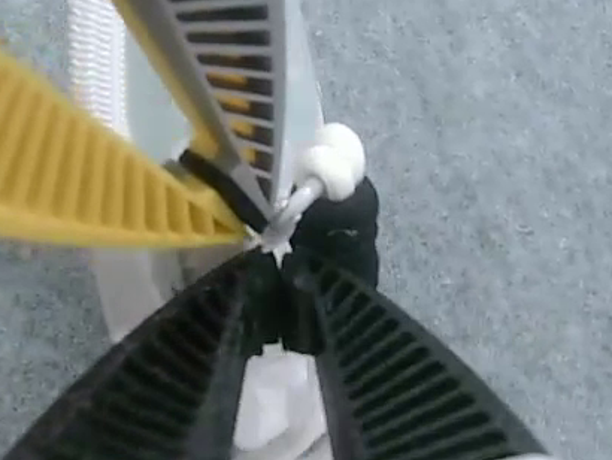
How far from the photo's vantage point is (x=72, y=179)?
9.9cm

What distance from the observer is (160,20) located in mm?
105

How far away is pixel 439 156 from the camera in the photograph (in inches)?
14.06

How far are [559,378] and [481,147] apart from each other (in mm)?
127

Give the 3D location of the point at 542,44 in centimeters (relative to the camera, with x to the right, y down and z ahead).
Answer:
(14.1, -11.1, 39.8)

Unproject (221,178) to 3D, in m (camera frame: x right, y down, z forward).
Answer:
(-0.016, -0.010, 0.131)

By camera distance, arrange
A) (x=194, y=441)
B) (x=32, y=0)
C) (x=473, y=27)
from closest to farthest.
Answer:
(x=194, y=441) < (x=32, y=0) < (x=473, y=27)

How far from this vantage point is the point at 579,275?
36.2 centimetres

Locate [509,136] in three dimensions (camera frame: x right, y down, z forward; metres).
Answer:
(0.114, -0.052, 0.374)

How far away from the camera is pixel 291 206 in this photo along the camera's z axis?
0.14m

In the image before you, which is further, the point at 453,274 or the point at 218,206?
the point at 453,274

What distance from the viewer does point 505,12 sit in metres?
0.40

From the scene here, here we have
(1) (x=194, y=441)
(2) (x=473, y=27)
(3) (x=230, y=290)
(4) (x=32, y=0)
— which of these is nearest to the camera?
(1) (x=194, y=441)

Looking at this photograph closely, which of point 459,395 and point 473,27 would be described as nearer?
point 459,395

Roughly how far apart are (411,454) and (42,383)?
223 mm

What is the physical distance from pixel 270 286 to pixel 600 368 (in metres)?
0.28

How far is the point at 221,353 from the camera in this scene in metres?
0.11

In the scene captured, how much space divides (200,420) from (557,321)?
0.29 m

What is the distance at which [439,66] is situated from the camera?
372 mm

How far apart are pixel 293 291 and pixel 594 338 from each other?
0.28m

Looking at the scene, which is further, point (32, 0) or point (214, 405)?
point (32, 0)

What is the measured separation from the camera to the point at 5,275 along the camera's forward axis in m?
0.28

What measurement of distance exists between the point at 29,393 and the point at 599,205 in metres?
0.30
